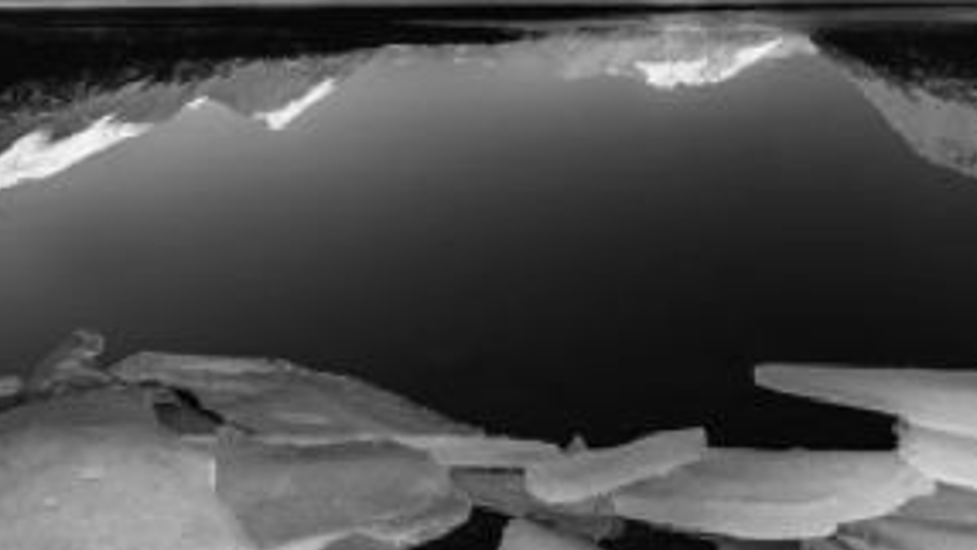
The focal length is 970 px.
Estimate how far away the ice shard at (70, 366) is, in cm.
230.9
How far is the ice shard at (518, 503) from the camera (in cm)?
171.9
